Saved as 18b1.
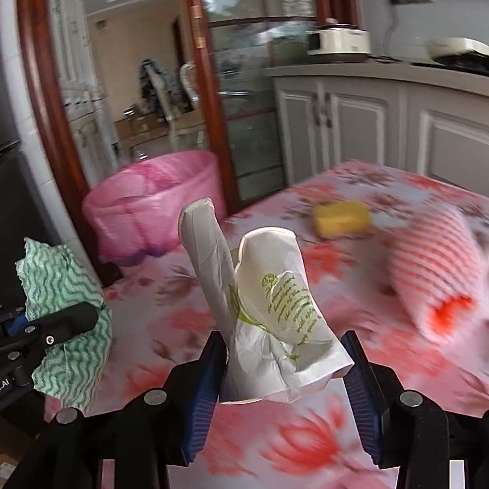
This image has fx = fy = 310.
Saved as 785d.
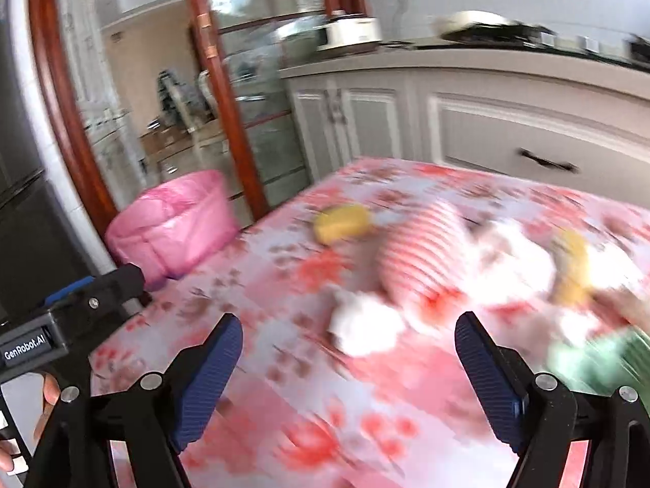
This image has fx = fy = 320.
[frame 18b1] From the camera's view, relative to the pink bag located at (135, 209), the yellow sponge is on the right.
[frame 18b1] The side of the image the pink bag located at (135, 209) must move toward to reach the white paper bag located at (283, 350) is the right.
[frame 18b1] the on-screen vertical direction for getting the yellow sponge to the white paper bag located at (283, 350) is down
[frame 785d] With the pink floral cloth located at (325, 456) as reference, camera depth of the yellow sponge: farther.
